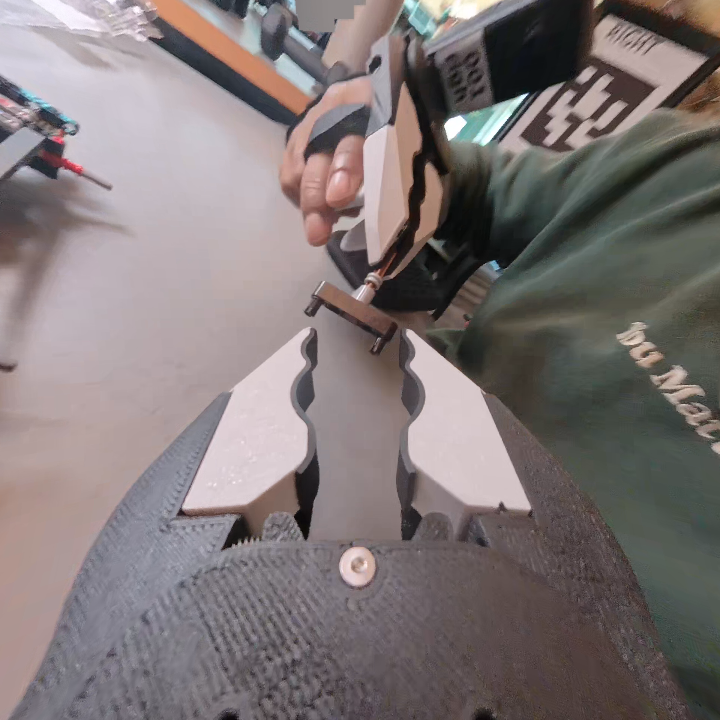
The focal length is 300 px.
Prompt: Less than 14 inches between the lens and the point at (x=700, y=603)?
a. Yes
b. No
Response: a

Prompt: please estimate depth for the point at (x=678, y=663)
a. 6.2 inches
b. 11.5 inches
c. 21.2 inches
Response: a

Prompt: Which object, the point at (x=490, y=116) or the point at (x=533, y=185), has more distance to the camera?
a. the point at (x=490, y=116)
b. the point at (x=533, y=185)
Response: a

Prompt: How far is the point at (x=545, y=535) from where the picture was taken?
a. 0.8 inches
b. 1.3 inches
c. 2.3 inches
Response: c

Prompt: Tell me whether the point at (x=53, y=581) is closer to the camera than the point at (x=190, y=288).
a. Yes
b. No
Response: a

